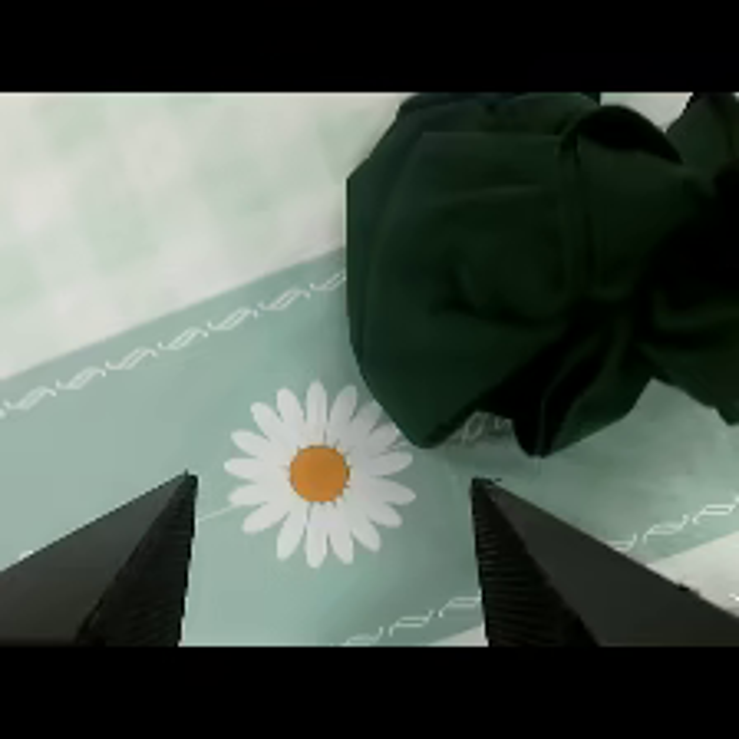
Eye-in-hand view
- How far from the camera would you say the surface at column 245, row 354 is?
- approximately 50.3 centimetres
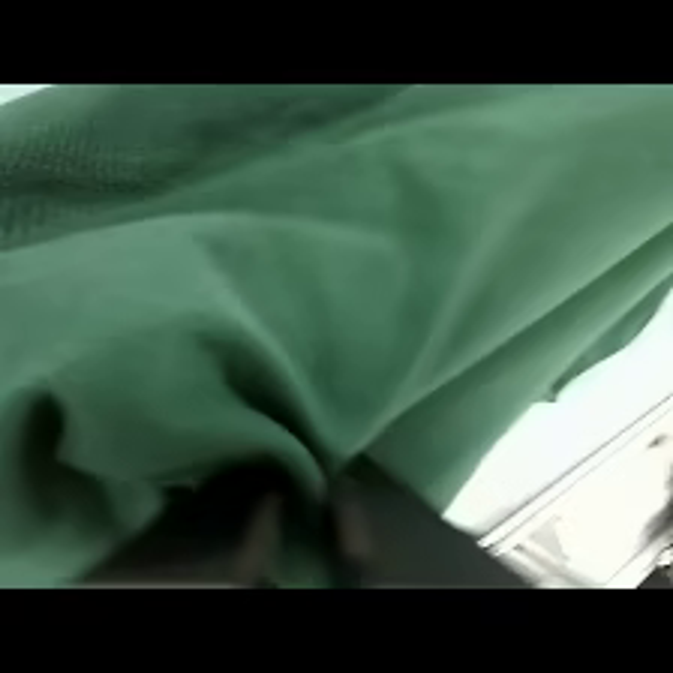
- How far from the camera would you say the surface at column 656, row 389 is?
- approximately 49.0 centimetres
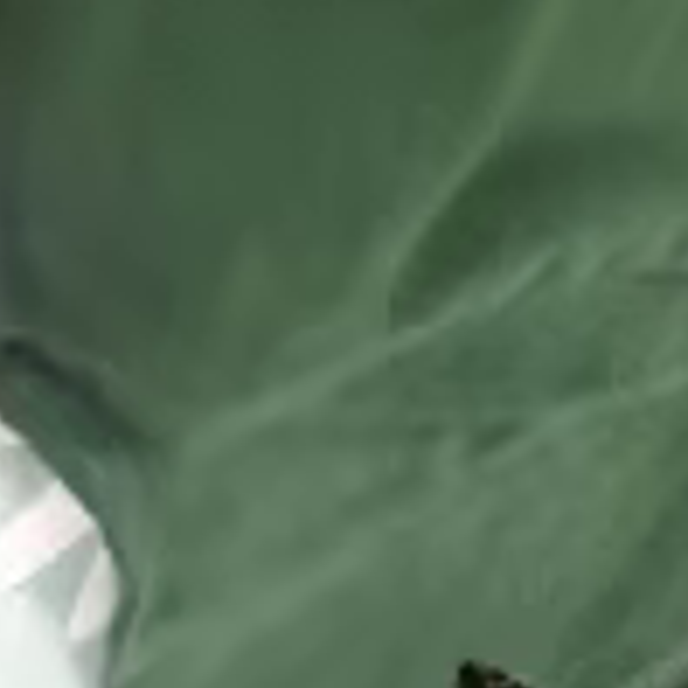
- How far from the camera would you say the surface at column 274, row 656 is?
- approximately 24.6 centimetres
